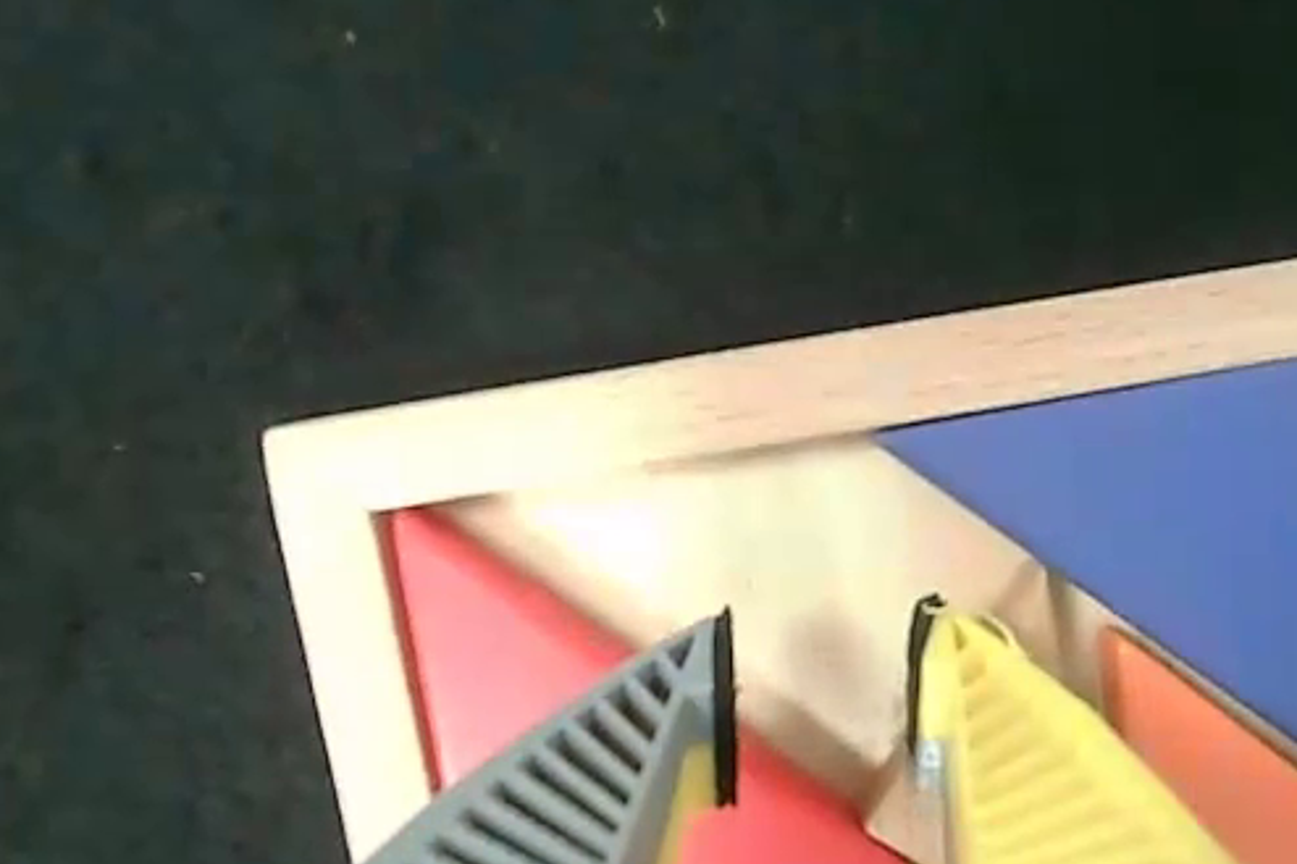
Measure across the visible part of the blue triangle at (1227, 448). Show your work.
Actual size ≈ 3.4 cm
Endpoints: (1112, 610), (1293, 358)
Size in the image = √((1293 - 1112)² + (610 - 358)²) = 310 px
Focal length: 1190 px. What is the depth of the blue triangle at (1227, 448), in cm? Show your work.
Depth = focal length × actual size / size in the image = 1190 × 3.4 / 310 = 13.1 cm
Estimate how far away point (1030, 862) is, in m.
0.10
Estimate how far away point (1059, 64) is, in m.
0.13
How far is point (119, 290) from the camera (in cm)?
12.7
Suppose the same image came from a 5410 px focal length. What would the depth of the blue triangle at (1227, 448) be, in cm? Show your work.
Depth = focal length × actual size / size in the image = 5410 × 3.4 / 310 = 59.3 cm
